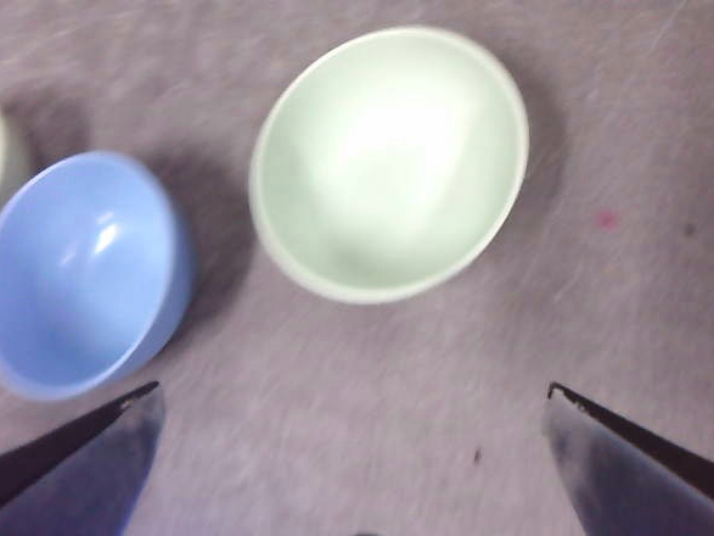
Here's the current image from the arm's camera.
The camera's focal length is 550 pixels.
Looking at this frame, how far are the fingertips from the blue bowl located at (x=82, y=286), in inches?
11.5
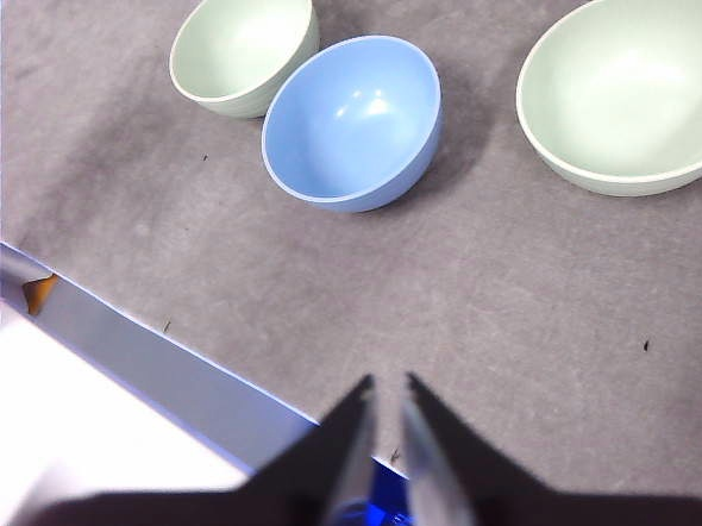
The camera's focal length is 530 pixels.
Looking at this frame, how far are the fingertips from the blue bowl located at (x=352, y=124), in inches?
13.3
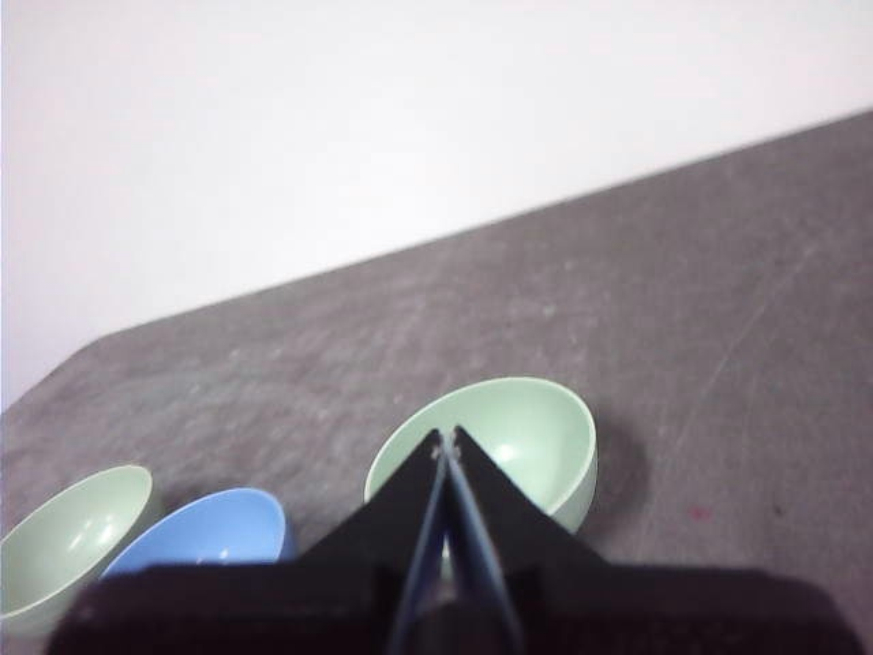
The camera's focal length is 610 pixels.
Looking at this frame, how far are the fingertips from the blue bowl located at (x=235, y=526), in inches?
12.8
